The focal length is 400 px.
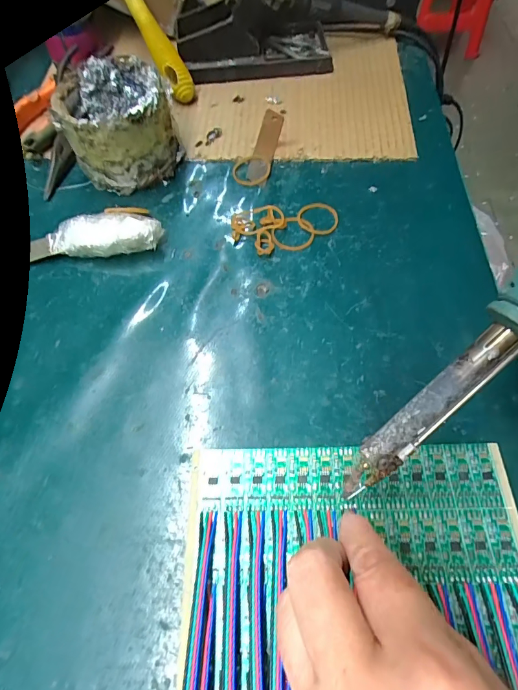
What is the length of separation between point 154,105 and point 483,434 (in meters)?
0.308

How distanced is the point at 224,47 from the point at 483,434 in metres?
0.397

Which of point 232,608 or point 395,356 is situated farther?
point 395,356

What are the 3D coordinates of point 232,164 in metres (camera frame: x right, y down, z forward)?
(-0.023, -0.153, 0.336)

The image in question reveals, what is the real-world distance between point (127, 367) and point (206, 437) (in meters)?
0.070

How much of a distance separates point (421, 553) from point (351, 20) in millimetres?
487

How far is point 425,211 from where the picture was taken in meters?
0.306

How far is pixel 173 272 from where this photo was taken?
286mm

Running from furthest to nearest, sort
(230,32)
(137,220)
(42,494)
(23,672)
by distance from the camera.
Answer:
(230,32) → (137,220) → (42,494) → (23,672)

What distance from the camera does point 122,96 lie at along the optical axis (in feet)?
0.974

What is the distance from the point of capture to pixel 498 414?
0.734 ft

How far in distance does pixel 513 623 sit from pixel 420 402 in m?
0.107

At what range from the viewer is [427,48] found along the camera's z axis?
417mm

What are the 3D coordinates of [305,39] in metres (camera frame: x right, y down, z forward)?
(0.047, -0.313, 0.405)

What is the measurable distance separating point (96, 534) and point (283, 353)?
14.3 centimetres

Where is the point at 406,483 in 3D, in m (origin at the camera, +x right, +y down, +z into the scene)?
(0.077, 0.073, 0.208)

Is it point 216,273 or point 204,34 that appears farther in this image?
point 204,34

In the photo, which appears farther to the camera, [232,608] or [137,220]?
[137,220]

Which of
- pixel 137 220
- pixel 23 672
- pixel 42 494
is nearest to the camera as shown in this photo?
pixel 23 672

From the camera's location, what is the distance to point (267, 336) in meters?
0.258

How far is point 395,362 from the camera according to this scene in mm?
244

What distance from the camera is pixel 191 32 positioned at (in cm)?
38.9

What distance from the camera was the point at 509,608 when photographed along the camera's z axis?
0.180 m
